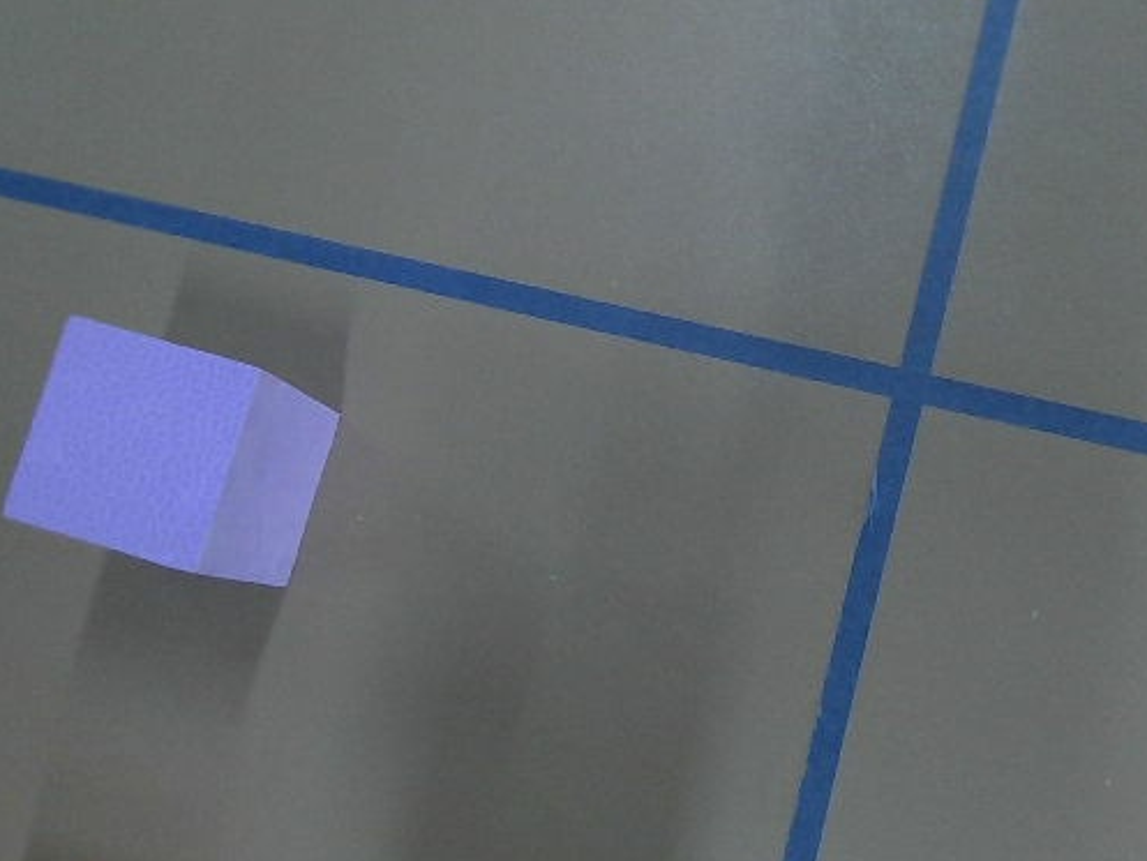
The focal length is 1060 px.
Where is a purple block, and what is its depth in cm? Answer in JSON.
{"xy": [169, 453], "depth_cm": 29.8}
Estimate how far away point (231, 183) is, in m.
0.369
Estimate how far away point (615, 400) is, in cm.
35.2
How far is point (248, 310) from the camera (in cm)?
36.4
